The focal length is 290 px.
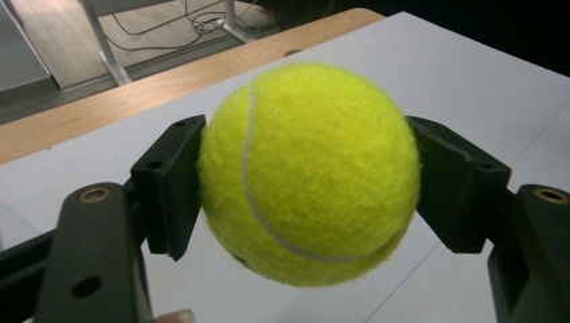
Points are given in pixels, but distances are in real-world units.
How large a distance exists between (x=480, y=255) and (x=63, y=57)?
2.134 metres

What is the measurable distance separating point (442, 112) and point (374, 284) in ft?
0.789

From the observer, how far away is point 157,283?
0.664ft

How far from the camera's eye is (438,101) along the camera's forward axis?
365 millimetres

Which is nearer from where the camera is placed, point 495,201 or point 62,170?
point 495,201

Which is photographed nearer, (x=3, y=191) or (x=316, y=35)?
(x=3, y=191)

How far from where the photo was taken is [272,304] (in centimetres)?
19.7

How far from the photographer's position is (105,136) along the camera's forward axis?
0.299 metres

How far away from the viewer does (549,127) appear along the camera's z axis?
34.1cm

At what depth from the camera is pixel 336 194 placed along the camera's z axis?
0.209 ft

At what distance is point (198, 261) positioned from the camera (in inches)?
8.42

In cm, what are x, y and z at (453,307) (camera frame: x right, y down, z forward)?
(11.7, 10.1, 20.1)

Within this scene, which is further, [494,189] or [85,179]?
[85,179]

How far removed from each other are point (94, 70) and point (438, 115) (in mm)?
1795

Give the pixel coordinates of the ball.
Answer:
(309,172)

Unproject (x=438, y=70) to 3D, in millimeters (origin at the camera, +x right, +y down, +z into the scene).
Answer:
(221, -131, 416)

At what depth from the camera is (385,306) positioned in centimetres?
19.9

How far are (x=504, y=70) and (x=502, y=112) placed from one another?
11.5 cm
